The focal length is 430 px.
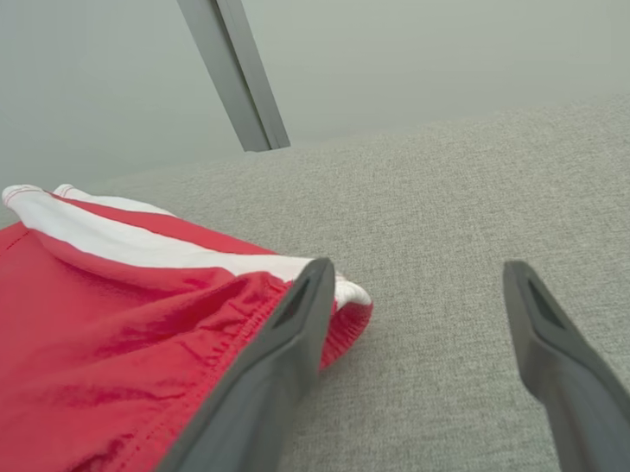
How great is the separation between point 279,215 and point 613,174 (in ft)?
0.66

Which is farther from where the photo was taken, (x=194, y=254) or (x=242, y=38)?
(x=242, y=38)

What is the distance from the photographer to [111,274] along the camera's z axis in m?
0.23

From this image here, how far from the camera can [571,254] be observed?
0.18 meters

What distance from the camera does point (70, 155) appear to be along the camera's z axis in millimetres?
740

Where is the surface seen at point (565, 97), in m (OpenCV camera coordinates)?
(0.376, -0.213, 0.585)

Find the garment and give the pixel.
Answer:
(66, 317)

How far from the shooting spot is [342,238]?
0.24 metres

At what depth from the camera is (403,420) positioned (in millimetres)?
147

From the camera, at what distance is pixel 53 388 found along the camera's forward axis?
19.0 cm

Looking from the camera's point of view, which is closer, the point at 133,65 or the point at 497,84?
the point at 497,84

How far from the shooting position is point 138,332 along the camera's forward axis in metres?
0.20

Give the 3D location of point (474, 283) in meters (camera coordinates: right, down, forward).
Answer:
(0.072, 0.022, 0.184)

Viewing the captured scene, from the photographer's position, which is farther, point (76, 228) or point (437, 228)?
point (76, 228)

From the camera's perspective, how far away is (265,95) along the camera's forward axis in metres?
0.65

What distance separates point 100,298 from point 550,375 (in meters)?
0.22

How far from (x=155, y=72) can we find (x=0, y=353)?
508 millimetres

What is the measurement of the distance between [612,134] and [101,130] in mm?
690
